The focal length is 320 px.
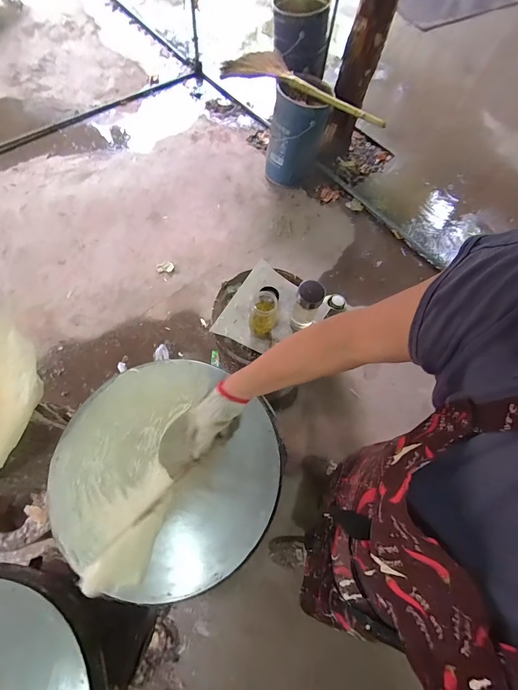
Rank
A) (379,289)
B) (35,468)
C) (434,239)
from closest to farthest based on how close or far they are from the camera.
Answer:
1. (35,468)
2. (379,289)
3. (434,239)

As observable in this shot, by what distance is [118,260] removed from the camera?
1660mm

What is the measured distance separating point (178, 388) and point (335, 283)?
138.9 centimetres

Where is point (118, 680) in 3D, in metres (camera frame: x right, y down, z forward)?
(-0.267, 0.638, 0.613)

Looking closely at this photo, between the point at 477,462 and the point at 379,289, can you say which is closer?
the point at 477,462

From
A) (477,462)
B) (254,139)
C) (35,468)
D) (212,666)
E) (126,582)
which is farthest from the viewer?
(254,139)

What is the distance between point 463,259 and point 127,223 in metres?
1.940

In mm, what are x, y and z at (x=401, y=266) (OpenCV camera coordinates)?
(812, -448, 1834)

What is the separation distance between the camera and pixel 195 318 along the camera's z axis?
1.628 metres

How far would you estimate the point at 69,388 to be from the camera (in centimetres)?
145.7

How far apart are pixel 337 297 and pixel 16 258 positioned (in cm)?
165.4

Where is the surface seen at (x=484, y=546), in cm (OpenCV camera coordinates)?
(16.4, 14.6, 23.4)

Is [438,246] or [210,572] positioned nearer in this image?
[210,572]

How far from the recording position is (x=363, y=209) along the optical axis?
2007mm

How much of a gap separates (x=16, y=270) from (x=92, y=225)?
46.4 centimetres

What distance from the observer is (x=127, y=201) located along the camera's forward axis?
1899mm

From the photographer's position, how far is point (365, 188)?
6.899 feet

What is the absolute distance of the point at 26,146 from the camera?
83.68 inches

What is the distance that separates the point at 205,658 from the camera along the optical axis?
1.112m

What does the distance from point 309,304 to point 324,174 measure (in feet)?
5.101

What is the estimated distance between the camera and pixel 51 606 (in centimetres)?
49.6

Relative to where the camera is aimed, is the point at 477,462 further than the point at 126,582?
No

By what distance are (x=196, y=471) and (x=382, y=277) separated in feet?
5.135
